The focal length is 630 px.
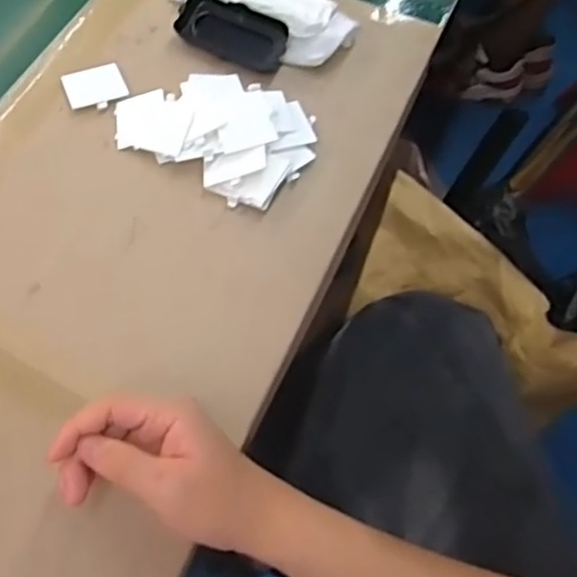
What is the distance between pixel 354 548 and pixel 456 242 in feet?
1.360

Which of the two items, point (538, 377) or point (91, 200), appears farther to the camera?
point (538, 377)

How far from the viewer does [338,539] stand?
0.398 meters

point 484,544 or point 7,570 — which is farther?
point 484,544

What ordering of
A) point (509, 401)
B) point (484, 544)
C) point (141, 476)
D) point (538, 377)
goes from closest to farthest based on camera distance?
point (141, 476), point (484, 544), point (509, 401), point (538, 377)

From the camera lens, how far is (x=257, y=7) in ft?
2.001

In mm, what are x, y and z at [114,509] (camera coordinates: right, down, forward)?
(-119, 147, 425)

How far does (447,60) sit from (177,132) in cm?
118.5

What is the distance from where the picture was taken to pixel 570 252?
4.712 ft

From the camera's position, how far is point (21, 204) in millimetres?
508

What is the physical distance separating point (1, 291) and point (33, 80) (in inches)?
9.22

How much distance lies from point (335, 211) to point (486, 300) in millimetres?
250

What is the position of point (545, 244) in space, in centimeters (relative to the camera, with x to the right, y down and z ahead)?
(50.4, -10.4, 146.4)

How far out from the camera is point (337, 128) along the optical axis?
59.2 cm

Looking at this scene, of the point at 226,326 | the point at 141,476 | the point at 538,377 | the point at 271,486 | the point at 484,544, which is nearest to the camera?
the point at 141,476

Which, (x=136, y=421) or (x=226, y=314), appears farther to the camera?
(x=226, y=314)

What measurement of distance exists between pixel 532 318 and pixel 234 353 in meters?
0.334

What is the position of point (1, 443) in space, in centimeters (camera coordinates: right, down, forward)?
(-20.1, 11.0, 42.3)

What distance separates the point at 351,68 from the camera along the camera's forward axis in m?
0.628

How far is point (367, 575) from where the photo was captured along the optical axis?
39.7 cm

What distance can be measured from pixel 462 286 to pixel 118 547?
18.41 inches

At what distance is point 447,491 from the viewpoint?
1.885ft

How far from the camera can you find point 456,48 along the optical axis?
1532 mm
